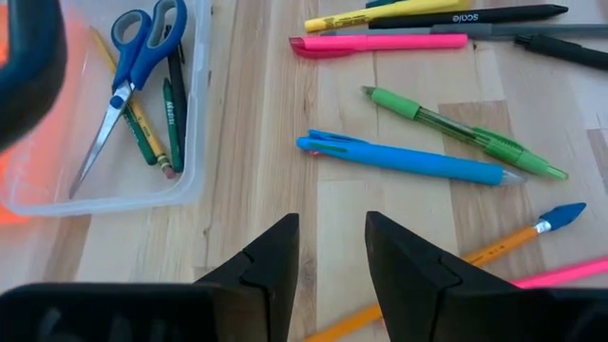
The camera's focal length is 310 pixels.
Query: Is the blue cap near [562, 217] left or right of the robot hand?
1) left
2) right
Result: 2)
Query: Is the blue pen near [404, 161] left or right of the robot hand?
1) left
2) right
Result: 2)
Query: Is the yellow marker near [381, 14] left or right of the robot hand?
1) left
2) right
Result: 2)
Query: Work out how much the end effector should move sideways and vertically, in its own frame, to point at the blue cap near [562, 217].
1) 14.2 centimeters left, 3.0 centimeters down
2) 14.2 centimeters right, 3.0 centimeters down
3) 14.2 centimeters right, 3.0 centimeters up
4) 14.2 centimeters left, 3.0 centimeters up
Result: 2)
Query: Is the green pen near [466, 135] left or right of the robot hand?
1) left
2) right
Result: 2)
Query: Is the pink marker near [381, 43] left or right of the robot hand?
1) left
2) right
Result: 2)
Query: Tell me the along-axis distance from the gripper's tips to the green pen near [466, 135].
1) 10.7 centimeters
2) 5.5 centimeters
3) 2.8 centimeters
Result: 1)
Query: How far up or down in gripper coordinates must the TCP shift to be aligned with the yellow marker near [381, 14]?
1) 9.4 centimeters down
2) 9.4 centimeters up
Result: 2)
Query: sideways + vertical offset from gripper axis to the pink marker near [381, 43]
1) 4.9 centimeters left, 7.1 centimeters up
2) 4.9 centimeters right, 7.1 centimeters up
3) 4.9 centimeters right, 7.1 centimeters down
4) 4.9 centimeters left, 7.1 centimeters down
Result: 2)
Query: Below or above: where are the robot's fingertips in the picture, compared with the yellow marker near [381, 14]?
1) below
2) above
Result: 1)
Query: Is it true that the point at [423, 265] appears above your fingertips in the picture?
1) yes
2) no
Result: 2)
